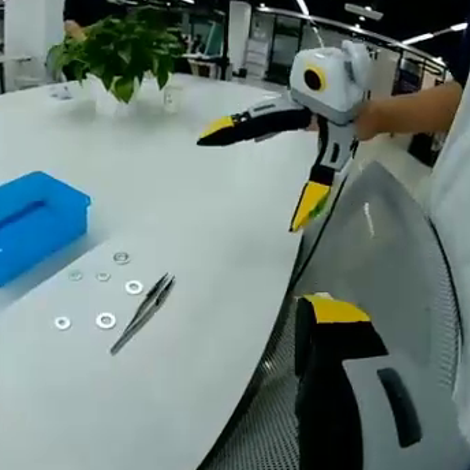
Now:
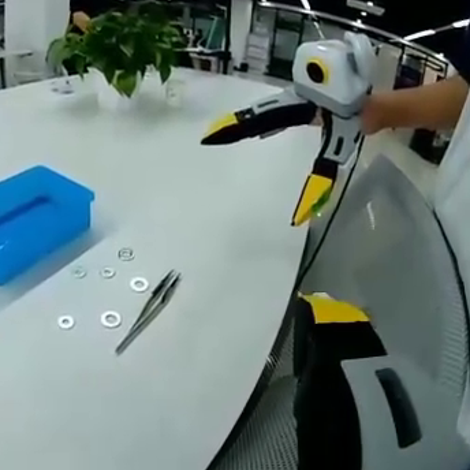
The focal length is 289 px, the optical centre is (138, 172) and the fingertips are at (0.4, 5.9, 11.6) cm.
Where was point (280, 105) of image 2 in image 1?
[277, 110]
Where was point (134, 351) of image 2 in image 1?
[128, 352]
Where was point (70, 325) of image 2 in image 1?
[66, 326]
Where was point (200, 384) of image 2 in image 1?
[192, 386]
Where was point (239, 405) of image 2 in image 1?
[231, 407]
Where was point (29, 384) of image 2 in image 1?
[26, 383]
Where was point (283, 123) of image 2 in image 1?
[279, 127]
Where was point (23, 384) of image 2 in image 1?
[22, 384]
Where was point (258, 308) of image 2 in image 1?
[251, 312]
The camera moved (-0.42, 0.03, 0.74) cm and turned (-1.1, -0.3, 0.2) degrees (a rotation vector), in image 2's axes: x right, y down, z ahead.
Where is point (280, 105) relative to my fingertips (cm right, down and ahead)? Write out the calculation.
Match in image 1: (277, 110)
Lens distortion: too large to triangulate
Estimated depth ≈ 27.1 cm
Right of the camera ≈ 14.9 cm
Down from the camera ≈ -7.0 cm
Offset = (right, down, depth) - fingertips = (14.9, -7.0, 27.1) - (0.4, 5.9, 11.6) = (14.5, -12.9, 15.5) cm
Between the fingers? no
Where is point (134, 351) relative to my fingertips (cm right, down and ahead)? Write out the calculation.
Match in image 1: (128, 352)
Lens distortion: too large to triangulate
Estimated depth ≈ 22.6 cm
Right of the camera ≈ -0.4 cm
Down from the camera ≈ 16.2 cm
Offset = (right, down, depth) - fingertips = (-0.4, 16.2, 22.6) - (0.4, 5.9, 11.6) = (-0.8, 10.3, 11.0) cm
Between the fingers? no
